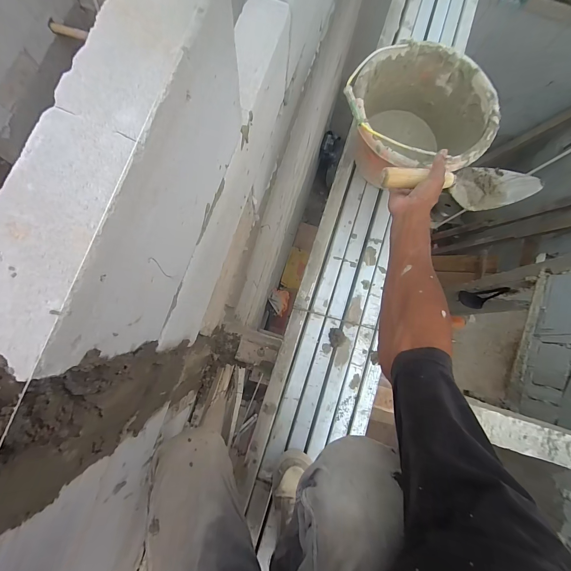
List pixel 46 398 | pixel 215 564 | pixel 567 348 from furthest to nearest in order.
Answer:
pixel 567 348
pixel 215 564
pixel 46 398

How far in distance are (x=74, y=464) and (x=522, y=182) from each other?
807 millimetres

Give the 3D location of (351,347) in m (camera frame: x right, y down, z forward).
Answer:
(0.159, 0.150, 0.695)

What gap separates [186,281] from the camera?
404mm

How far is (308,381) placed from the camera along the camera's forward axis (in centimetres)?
67.9

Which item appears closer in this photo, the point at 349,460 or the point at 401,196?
the point at 349,460

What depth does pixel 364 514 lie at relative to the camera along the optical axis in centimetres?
27.6

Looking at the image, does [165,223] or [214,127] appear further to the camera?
[214,127]

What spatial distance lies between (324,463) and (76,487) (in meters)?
0.25

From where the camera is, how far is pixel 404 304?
0.37 meters

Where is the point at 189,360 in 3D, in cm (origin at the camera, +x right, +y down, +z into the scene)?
(-19.6, 15.3, 58.7)

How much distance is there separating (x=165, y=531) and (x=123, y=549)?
22.4 centimetres

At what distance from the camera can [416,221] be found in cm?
45.0

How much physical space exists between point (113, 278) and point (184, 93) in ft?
0.55

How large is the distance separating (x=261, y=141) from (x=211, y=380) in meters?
0.59

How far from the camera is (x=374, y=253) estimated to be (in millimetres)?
727

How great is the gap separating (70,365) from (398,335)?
0.33 meters

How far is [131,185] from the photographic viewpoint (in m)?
0.21

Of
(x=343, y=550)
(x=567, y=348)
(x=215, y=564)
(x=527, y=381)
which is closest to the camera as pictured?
(x=343, y=550)

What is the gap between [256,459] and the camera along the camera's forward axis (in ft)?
2.13

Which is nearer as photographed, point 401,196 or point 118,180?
point 118,180

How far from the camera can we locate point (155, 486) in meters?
0.49

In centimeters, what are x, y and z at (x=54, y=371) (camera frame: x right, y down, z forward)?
(-16.0, 6.0, 20.0)
